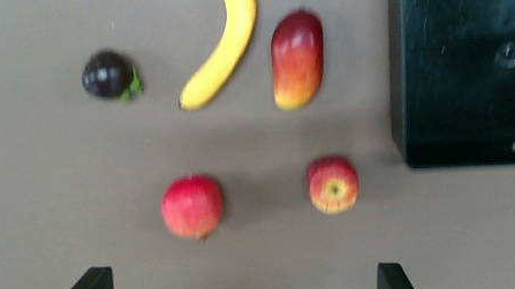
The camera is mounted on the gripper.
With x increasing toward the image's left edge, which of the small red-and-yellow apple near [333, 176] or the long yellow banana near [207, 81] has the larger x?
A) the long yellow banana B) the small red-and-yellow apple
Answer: A)
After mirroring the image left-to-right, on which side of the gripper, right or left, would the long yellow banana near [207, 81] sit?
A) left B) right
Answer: B)
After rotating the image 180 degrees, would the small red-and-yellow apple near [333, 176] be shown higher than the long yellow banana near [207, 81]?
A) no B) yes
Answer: B)
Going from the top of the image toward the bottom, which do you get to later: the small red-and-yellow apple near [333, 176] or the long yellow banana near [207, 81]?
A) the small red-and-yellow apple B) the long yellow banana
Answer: A)
